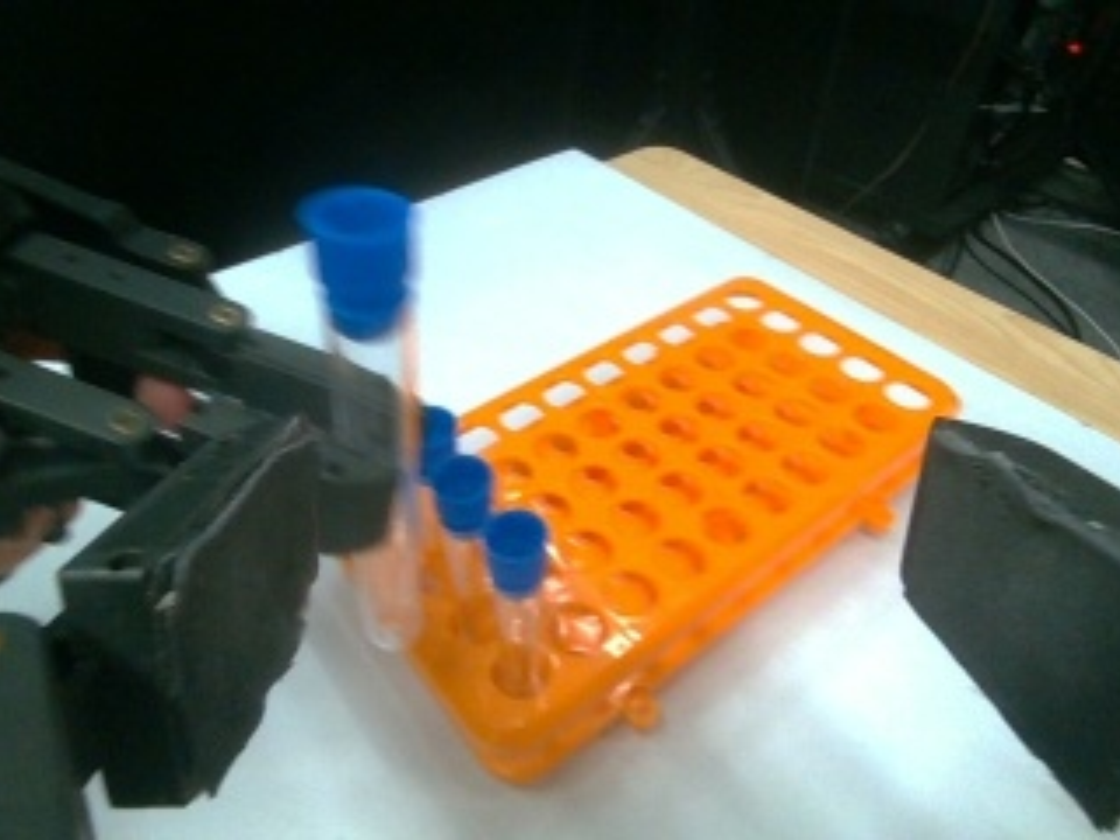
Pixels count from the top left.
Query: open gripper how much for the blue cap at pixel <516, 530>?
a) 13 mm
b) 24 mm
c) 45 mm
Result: a
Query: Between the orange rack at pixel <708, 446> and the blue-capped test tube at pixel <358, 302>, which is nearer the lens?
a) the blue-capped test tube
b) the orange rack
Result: a
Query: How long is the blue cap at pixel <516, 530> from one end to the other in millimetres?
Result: 20 mm
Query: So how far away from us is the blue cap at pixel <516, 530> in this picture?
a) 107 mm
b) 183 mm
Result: b
